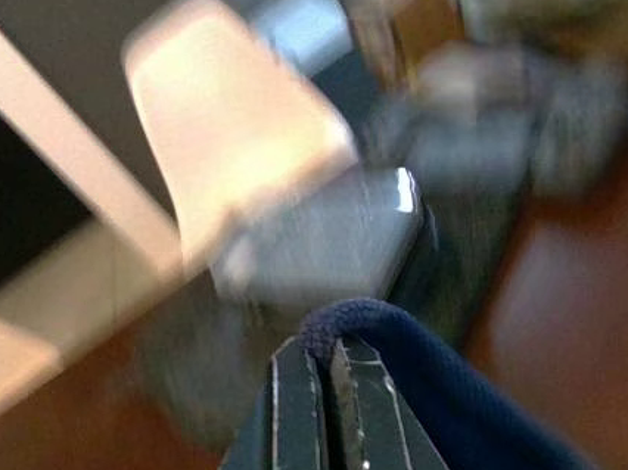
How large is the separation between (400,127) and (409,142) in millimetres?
21

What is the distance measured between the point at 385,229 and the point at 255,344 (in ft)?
0.411

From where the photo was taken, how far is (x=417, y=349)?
0.352 feet

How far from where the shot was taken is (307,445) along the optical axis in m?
0.073

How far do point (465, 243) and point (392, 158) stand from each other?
11.2cm

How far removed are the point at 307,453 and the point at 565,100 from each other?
40.2 centimetres

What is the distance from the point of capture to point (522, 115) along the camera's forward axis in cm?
43.5

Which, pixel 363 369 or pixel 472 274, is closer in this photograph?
pixel 363 369

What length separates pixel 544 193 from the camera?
0.405 metres

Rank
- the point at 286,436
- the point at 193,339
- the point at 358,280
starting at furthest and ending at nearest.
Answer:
the point at 193,339, the point at 358,280, the point at 286,436

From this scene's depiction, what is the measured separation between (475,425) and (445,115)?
40.0cm

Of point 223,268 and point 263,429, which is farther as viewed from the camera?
point 223,268

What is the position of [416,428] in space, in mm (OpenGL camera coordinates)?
(13, -24, -76)

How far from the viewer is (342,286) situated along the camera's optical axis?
0.363 meters

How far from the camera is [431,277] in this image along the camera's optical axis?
386 mm

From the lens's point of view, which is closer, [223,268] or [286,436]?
[286,436]

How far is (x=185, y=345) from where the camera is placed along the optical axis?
0.467 meters

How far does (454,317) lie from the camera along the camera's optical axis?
0.356 metres

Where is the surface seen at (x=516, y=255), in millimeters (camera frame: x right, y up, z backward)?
(126, -14, -384)

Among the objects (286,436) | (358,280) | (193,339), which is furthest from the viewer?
(193,339)

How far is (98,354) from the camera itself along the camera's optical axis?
572 millimetres

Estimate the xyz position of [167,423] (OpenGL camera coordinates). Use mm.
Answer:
(-112, -144, -450)

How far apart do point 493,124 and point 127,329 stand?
37.4 centimetres
